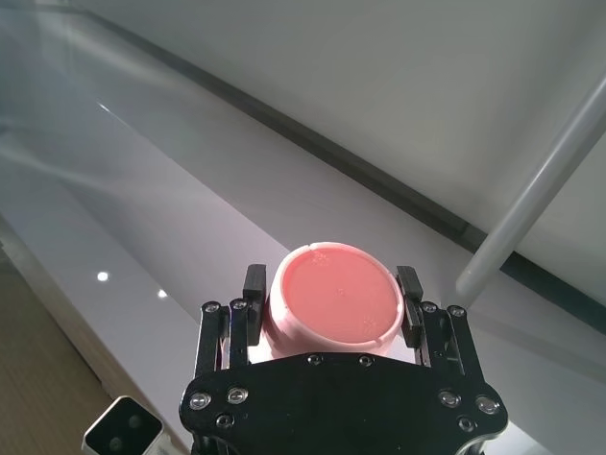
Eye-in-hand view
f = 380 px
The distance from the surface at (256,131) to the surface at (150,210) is 397 mm.
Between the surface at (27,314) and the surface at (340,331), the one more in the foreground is the surface at (340,331).
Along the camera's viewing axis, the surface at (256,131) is 1142 mm out.
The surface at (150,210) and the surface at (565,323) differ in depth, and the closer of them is the surface at (565,323).
